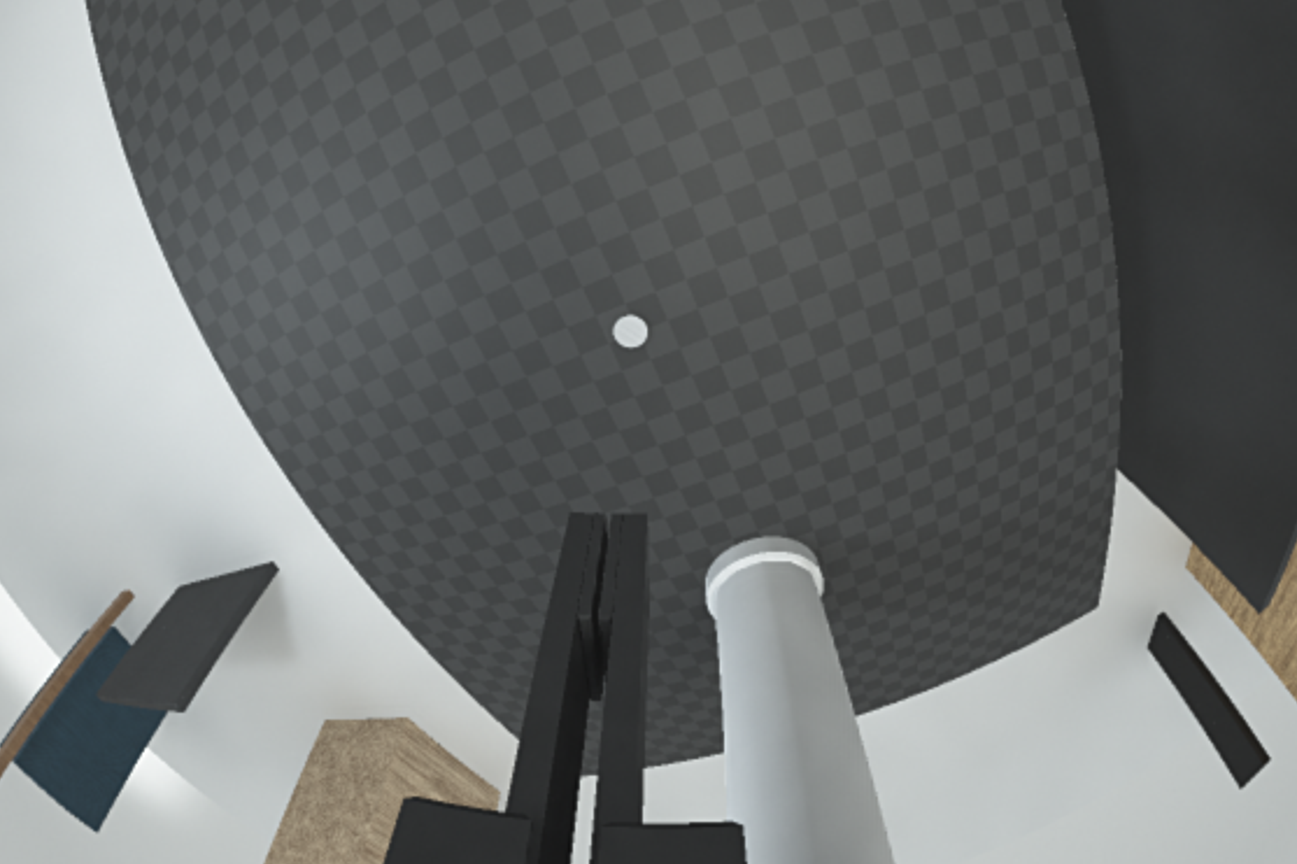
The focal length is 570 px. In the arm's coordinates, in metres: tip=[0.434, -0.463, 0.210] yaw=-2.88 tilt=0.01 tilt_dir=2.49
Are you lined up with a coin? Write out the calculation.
Coin: pixel (629, 331)
Where the gripper would land: (644, 264)
Gap right in the image ≈ -0.010 m
Gap up in the image ≈ -0.040 m
Image right, in the arm's axes = (cos(yaw), sin(yaw)) = (cos(-2.88), sin(-2.88)) = (-0.966, -0.259)
Image up, in the arm's axes = (-sin(yaw), cos(yaw)) = (0.259, -0.966)
Move = gap right × image right + gap up × image up = -0.010 × (-0.966, -0.259) + (-0.040) × (0.259, -0.966) = (-0.001, 0.041) m
New position = tip + move = (0.434, -0.463) + (-0.001, 0.041) = (0.433, -0.422) m
Distance to move = √((-0.001)² + 0.041²) = 0.041 m
Lined up (within 0.02 m)? 0.041 ≥ 0.02, so no
